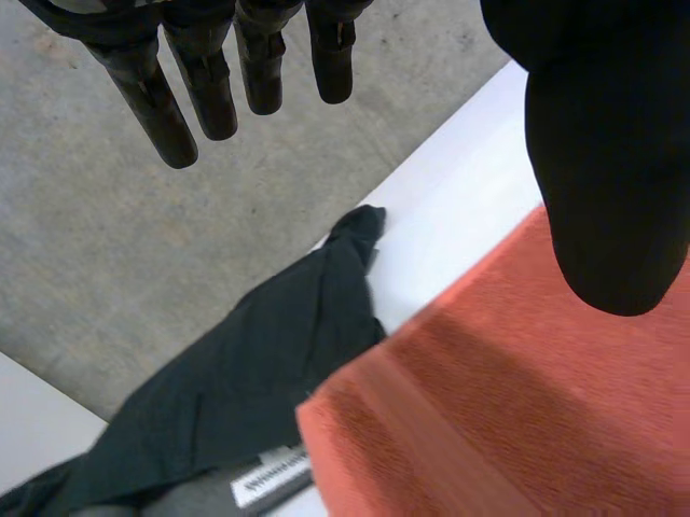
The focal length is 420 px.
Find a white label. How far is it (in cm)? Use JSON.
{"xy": [284, 463], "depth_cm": 27.4}
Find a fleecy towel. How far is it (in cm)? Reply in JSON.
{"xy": [566, 424], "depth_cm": 18.6}
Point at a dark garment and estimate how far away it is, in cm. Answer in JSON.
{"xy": [217, 408], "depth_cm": 29.4}
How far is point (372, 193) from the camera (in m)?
0.648
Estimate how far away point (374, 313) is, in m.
0.362
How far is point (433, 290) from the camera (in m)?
0.330
